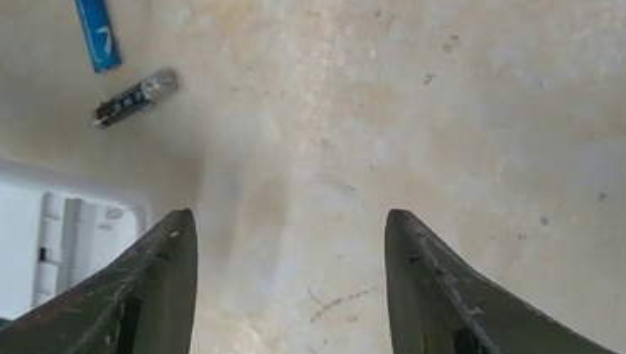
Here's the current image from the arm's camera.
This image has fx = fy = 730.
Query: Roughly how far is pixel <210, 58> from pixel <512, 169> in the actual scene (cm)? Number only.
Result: 11.8
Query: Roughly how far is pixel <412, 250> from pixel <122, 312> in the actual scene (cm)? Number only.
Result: 4.7
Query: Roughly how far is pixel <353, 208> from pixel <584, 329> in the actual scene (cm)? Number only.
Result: 8.1
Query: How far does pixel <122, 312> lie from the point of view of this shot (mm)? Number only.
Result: 92
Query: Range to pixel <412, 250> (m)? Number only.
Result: 0.117
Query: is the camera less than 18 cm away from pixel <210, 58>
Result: no
